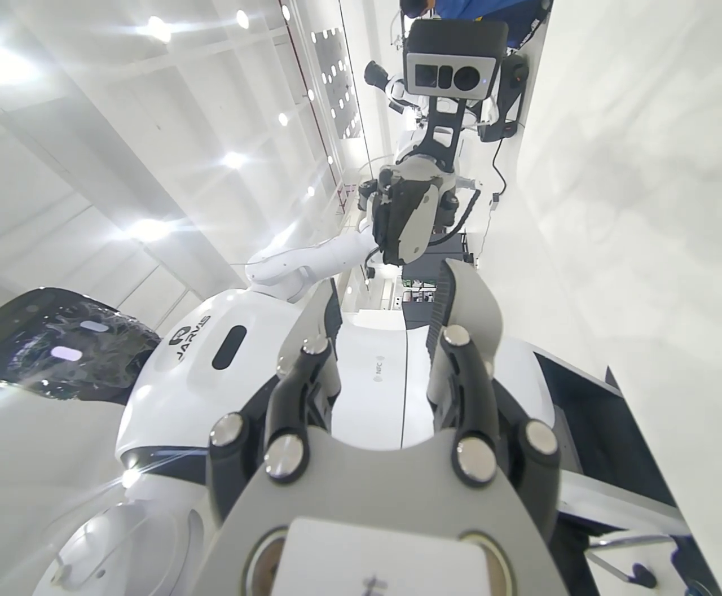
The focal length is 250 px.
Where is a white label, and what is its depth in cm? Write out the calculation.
Location: (327, 557)
Opposite edges: (282, 557), (484, 557)
Apparent size = 484 - 282 = 202 px
Actual size ≈ 3.7 cm
Depth = focal length · actual size / apparent size = 250 · 3.7 / 202 = 4.6 cm
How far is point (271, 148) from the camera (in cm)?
512.4
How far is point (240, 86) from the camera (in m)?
4.50
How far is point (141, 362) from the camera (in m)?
0.47
